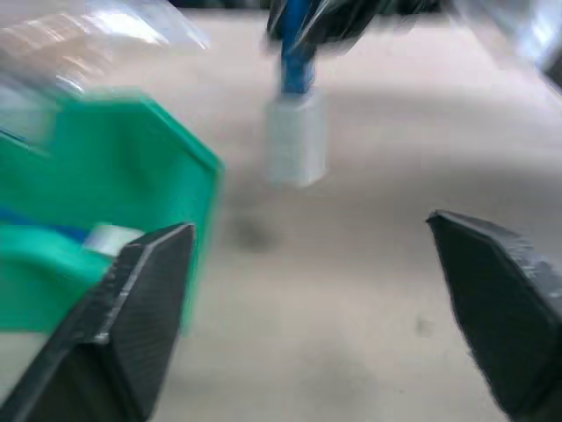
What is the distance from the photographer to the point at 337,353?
0.543 ft

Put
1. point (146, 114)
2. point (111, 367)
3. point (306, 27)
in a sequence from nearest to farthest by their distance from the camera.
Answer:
point (111, 367)
point (306, 27)
point (146, 114)

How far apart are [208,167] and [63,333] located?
7.15 inches

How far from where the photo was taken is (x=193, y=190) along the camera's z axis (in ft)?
0.74

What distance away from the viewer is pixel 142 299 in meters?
0.07

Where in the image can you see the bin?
[131,166]

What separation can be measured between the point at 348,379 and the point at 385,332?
3.2cm

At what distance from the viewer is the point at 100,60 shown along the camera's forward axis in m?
0.42

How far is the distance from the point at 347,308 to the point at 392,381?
47mm

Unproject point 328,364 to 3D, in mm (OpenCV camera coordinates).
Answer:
(22, 71, 161)

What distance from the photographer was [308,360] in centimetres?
16.4

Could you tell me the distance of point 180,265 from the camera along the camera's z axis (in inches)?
3.54

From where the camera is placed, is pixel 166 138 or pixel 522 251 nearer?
pixel 522 251

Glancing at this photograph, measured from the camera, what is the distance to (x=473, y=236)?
7.9 centimetres

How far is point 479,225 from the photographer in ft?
0.27

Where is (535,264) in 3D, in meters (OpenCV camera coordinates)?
(0.048, 0.010, 0.065)

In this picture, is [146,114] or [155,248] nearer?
[155,248]

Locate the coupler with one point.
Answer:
(297, 146)

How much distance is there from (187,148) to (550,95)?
423mm
